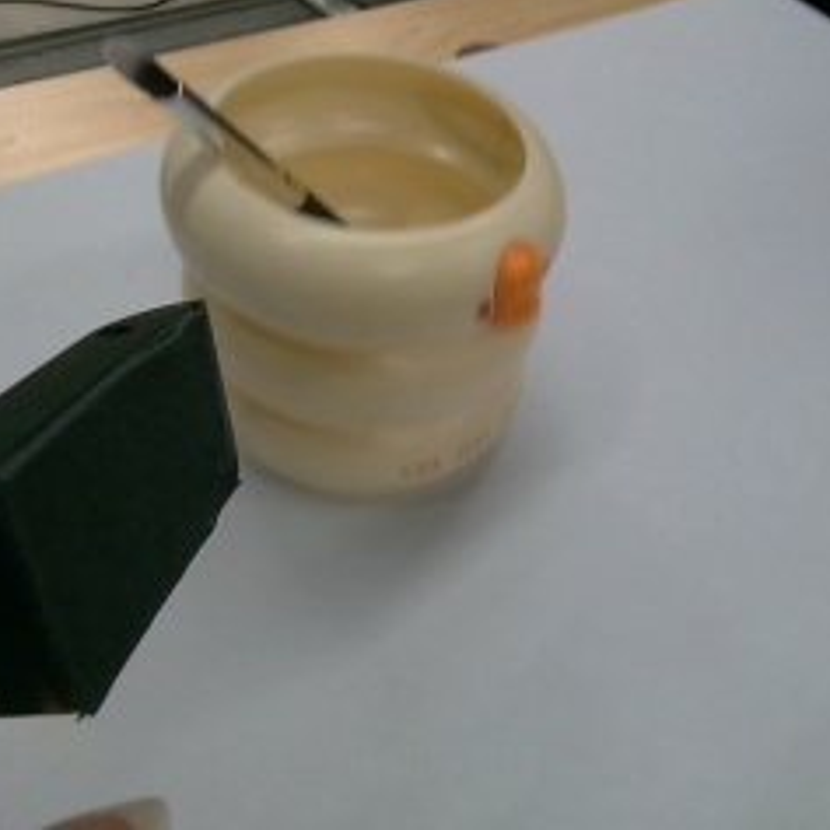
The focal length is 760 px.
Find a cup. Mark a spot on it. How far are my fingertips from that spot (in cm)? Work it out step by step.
Where the fingertips would meet: pixel (565, 377), depth ≈ 10.8 cm
Cup: pixel (369, 285), depth ≈ 16.7 cm
Ahead = object depth − fingertip depth = 16.7 − 10.8 = 5.9 cm
Right of the fingertips ≈ -4.0 cm
Down from the fingertips ≈ -2.3 cm
Distance = √(ahead² + right² + down²) = √(5.9² + (-4.0)² + (-2.3)²) = 7.5 cm
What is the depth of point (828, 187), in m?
0.406
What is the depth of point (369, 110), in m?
0.224
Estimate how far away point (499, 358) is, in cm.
21.0
